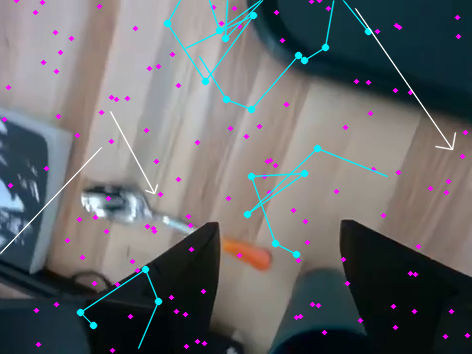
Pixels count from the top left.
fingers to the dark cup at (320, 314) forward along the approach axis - 5 centimeters
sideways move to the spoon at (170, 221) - Left 8 centimeters
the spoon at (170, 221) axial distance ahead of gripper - 17 centimeters
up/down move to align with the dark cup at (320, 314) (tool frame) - Down 8 centimeters
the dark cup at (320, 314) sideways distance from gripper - Right 3 centimeters
